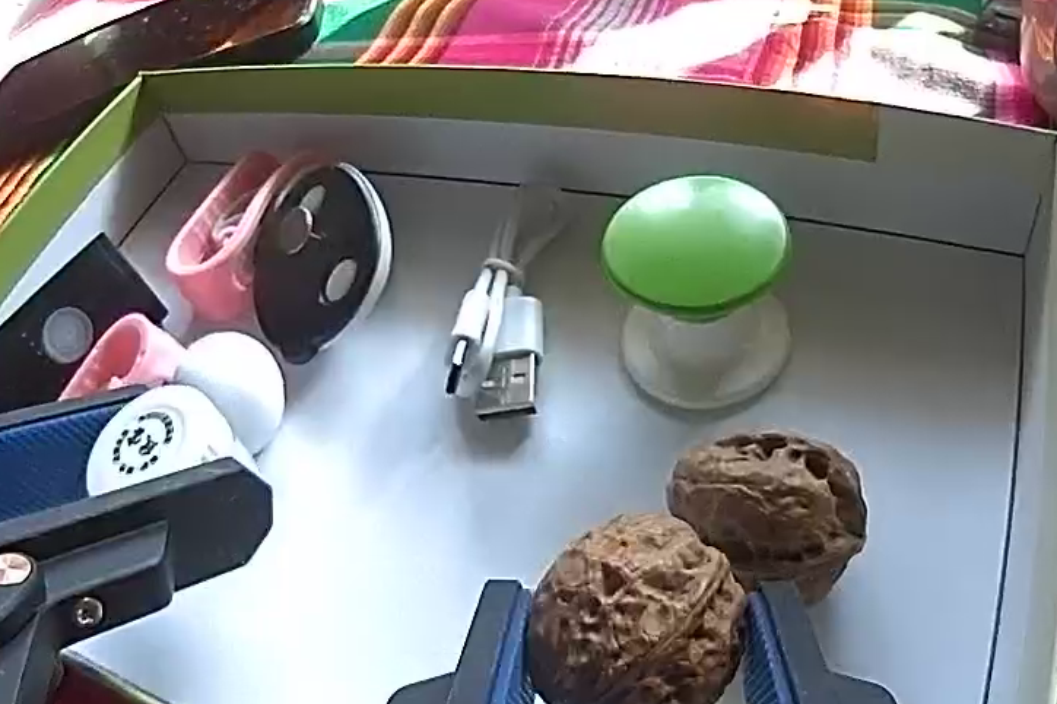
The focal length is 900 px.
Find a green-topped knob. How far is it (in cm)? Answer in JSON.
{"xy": [697, 243], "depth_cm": 15.2}
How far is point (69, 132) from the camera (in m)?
0.273
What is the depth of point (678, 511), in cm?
13.8
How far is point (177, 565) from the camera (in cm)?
12.2
